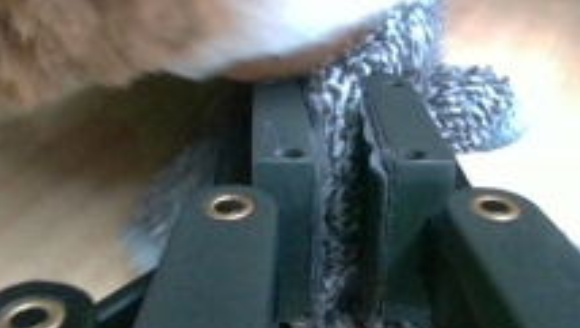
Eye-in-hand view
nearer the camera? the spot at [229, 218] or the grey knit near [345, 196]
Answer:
The spot at [229, 218]
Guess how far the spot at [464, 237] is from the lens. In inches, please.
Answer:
2.8 in
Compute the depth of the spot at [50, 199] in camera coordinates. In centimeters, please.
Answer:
12.0 cm
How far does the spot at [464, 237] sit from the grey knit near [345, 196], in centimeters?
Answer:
2.9 cm
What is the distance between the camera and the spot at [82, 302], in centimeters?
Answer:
6.5 cm
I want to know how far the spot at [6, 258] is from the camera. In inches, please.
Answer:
4.4 in
